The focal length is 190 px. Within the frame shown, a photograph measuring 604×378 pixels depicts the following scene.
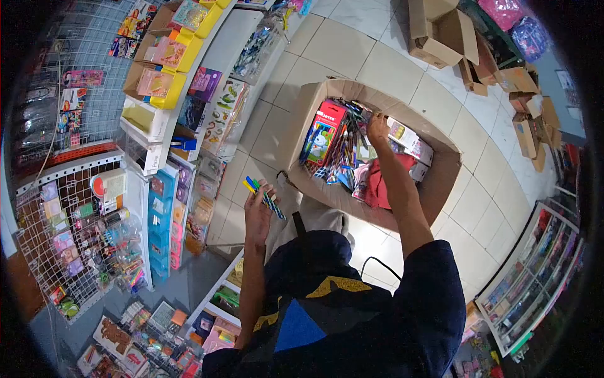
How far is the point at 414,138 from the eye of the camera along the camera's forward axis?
1.925 feet

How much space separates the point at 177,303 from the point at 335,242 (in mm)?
1252

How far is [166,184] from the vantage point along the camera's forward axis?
2.722 ft

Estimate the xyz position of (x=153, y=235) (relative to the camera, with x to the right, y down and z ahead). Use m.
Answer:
(-0.856, 0.259, 0.912)

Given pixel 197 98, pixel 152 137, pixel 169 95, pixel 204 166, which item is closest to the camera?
pixel 169 95

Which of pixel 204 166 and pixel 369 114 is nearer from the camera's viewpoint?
pixel 369 114

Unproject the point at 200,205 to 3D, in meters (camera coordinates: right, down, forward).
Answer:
(-0.737, 0.099, 1.365)

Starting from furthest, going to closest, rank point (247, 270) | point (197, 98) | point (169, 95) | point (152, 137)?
1. point (197, 98)
2. point (152, 137)
3. point (169, 95)
4. point (247, 270)

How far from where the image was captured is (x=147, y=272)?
2.786 ft

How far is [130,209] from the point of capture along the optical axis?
2.411 ft

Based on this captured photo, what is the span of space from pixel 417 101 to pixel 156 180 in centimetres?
165.9

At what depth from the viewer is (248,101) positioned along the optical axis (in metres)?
1.080

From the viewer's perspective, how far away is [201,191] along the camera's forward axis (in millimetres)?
1325

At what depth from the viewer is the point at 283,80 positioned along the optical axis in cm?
114.8

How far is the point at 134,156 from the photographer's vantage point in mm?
602

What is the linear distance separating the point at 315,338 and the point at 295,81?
4.296 ft

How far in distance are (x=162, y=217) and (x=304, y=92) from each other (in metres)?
0.918

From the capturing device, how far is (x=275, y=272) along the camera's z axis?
45.6cm

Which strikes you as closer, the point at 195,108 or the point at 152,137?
the point at 152,137

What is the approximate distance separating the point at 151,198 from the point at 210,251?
0.892 m

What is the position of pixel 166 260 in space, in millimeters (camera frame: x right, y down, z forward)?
(-862, 452, 1019)

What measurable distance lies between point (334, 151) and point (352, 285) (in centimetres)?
48.7
